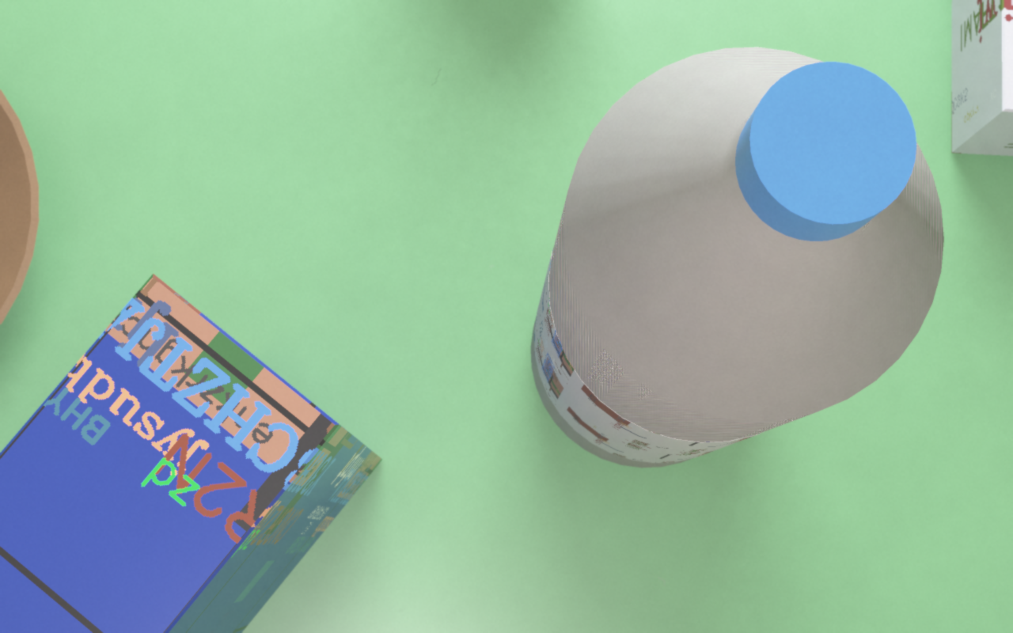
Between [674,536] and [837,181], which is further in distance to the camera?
[674,536]

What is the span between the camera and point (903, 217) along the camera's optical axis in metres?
0.312

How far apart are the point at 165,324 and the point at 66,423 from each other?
3.6 centimetres

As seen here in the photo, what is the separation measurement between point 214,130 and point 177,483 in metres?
0.231

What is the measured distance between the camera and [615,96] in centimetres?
59.2

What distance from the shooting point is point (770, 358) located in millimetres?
321

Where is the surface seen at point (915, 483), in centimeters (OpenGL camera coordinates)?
(15.5, -6.4, -57.2)

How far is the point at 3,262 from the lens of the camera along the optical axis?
561 mm

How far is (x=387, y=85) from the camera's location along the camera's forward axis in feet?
1.940

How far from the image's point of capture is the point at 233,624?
51.1 centimetres

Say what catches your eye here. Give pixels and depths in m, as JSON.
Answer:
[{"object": "bottle", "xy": [734, 255], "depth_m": 0.300}]

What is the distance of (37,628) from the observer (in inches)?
15.12

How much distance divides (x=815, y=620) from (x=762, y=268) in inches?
11.82

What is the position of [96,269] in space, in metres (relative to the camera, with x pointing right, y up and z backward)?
(-0.158, 0.018, -0.579)

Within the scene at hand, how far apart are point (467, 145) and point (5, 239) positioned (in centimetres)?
17.8

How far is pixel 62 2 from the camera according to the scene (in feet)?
1.949

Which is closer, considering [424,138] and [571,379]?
[571,379]

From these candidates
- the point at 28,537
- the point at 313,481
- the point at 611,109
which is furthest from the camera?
the point at 313,481
